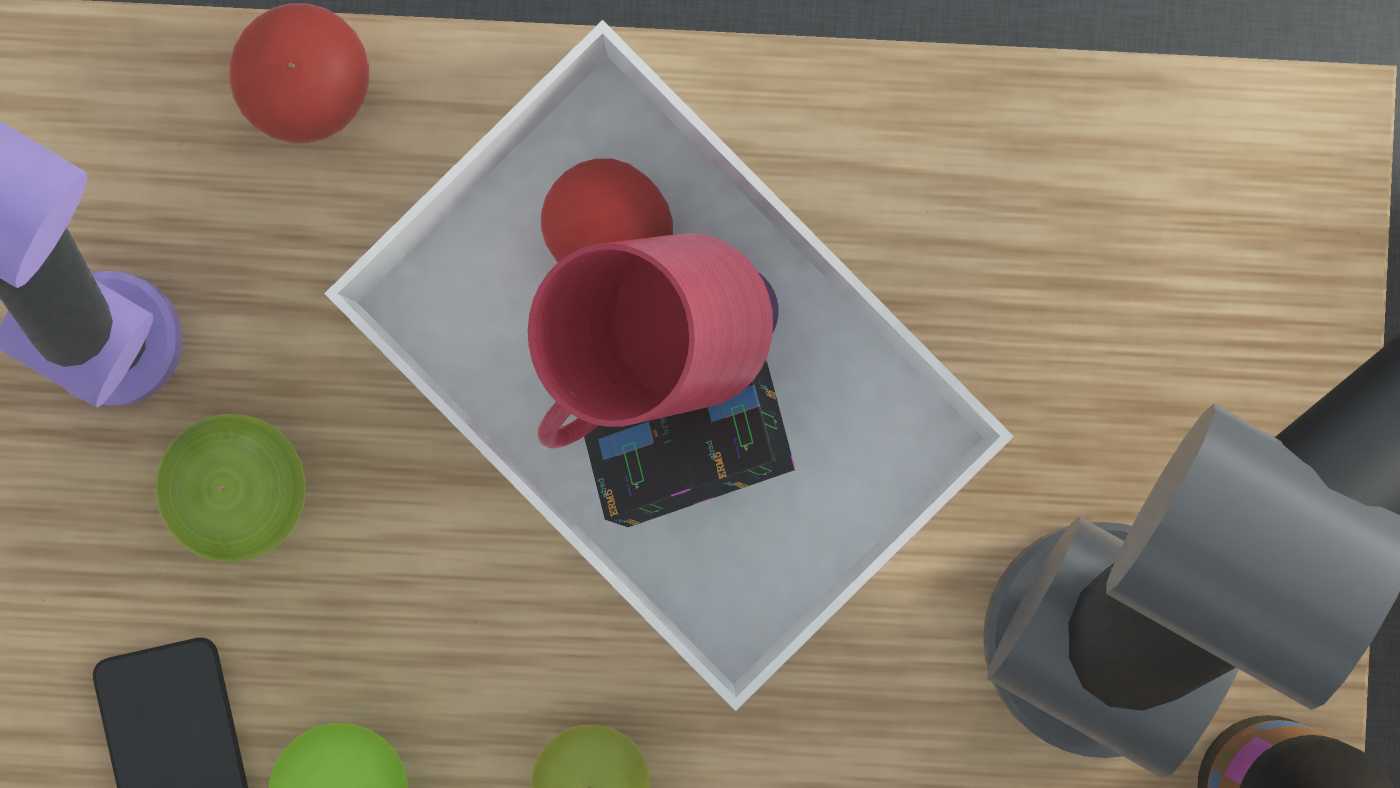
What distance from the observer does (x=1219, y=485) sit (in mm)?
1656

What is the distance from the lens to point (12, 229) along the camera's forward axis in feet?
5.083

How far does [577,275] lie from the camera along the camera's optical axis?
1.950 m

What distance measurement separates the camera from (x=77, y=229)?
2100 mm

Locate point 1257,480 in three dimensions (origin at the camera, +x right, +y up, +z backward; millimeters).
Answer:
(240, -37, -1660)

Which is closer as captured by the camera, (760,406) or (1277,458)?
(1277,458)

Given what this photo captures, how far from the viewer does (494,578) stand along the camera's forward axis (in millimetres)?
2097

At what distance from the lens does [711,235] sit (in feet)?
6.880

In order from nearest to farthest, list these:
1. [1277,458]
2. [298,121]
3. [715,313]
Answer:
[1277,458] → [715,313] → [298,121]

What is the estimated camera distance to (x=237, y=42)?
6.742ft

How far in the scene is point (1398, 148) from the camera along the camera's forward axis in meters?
2.725

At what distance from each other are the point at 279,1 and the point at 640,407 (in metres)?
0.849

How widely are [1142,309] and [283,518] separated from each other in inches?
18.79

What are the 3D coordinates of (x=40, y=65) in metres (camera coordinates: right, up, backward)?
(-0.359, 0.179, -2.101)

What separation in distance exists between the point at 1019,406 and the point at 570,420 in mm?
244

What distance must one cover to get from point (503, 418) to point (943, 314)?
0.245 meters

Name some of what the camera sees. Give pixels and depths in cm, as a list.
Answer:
- mug (640,332): 201.1 cm

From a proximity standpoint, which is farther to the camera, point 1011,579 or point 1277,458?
point 1011,579
